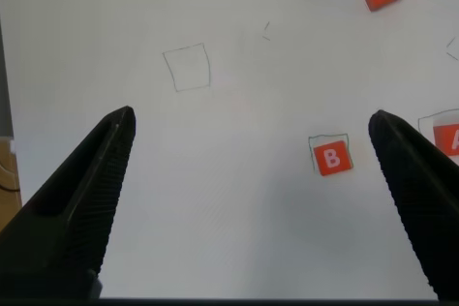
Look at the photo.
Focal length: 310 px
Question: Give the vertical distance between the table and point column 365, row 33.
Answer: 0.0 in

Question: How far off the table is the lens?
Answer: 13.4 in

